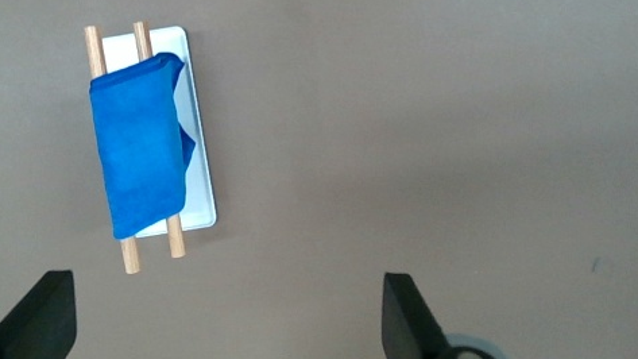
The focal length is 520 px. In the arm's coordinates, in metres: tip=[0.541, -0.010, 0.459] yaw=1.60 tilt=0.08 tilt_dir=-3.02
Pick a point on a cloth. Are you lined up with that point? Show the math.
Cloth: at (145, 147)
Going straight down, the gripper lands at: (257, 157)
Gap right in the picture ≈ -0.103 m
Gap up in the picture ≈ 0.024 m
Picture right, in the arm's axes = (cos(yaw), sin(yaw)) = (cos(1.60), sin(1.60)) = (-0.029, 1.000)
Picture up, in the arm's axes = (-sin(yaw), cos(yaw)) = (-1.000, -0.029)
Move = gap right × picture right + gap up × picture up = -0.103 × (-0.029, 1.000) + 0.024 × (-1.000, -0.029) = (-0.021, -0.104) m
Target = tip + move = (0.541, -0.010) + (-0.021, -0.104) = (0.520, -0.114) m
Distance to move = √((-0.021)² + (-0.104)²) = 0.106 m
Lined up (within 0.02 m)? 0.106 ≥ 0.02, so no
